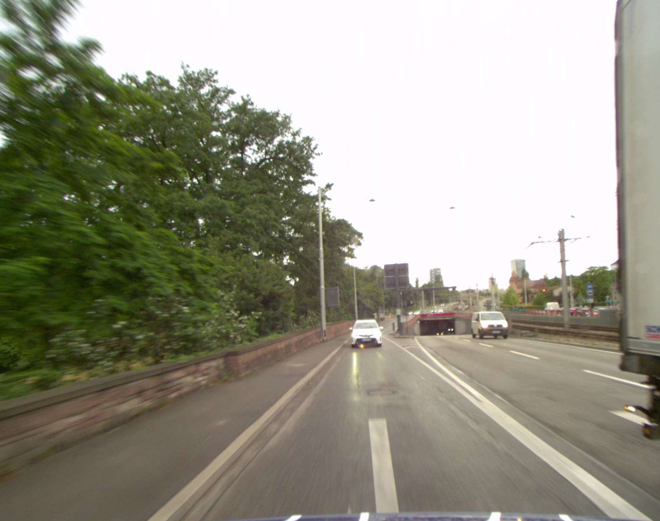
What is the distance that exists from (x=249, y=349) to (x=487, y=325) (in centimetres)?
1971

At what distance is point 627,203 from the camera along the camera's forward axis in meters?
2.94

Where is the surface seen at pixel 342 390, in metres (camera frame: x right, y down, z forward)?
(0.31, 3.02, 8.62)

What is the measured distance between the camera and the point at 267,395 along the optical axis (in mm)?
8096

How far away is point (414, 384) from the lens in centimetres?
855

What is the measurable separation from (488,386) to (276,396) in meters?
4.47

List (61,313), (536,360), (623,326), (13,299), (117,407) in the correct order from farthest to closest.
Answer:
(536,360), (61,313), (13,299), (117,407), (623,326)

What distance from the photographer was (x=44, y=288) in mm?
9841

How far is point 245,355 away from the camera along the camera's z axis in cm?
1058

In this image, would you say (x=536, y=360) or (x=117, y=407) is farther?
(x=536, y=360)

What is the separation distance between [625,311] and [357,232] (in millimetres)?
62068

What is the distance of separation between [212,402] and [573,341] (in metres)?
6.53

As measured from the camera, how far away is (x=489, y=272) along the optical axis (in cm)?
6044

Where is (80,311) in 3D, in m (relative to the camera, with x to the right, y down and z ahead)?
(-5.49, 1.20, 9.14)

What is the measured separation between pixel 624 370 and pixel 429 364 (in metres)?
9.48

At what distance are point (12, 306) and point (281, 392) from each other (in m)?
5.87

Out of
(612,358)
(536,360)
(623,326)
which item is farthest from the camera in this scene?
(536,360)

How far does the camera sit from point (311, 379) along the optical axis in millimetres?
9940

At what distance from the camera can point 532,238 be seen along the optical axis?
3101 centimetres

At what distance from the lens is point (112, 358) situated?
8.69 meters

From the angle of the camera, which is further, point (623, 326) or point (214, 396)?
point (214, 396)

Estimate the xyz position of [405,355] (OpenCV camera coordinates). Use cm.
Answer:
(312, 388, 1529)

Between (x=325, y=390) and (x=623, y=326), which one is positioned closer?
(x=623, y=326)
